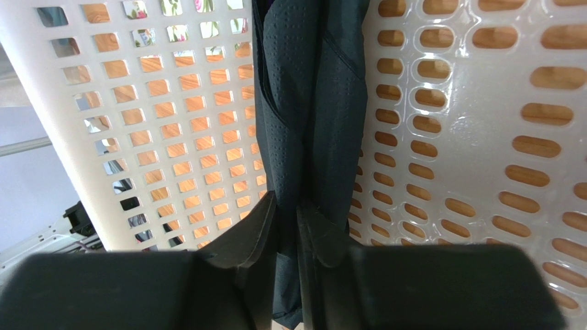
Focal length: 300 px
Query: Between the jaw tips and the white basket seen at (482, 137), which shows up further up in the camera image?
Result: the white basket seen at (482, 137)
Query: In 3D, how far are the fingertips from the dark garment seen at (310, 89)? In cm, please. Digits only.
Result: 6.1
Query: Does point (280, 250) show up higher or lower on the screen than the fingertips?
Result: lower
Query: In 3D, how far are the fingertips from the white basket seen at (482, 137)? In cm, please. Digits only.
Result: 8.7
